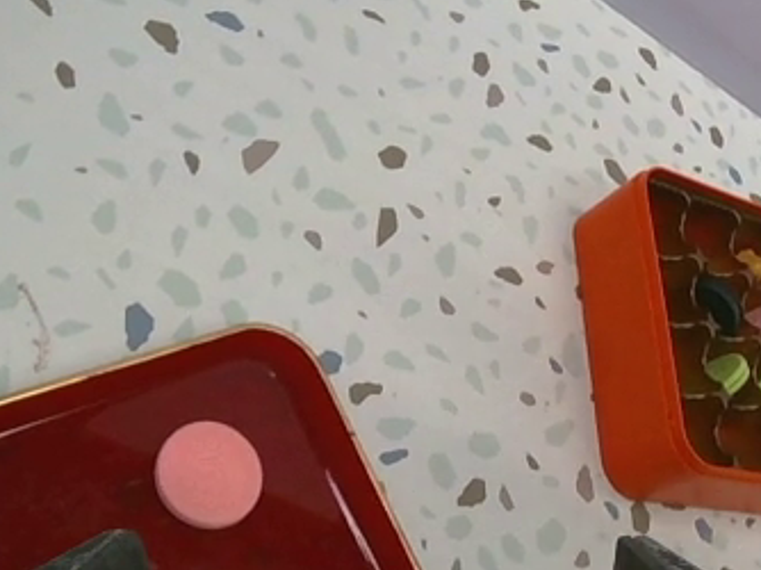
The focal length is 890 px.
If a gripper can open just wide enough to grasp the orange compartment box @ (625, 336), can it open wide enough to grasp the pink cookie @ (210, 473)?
yes
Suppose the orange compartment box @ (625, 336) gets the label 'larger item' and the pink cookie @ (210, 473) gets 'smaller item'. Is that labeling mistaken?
no
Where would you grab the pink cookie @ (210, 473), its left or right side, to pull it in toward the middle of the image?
right
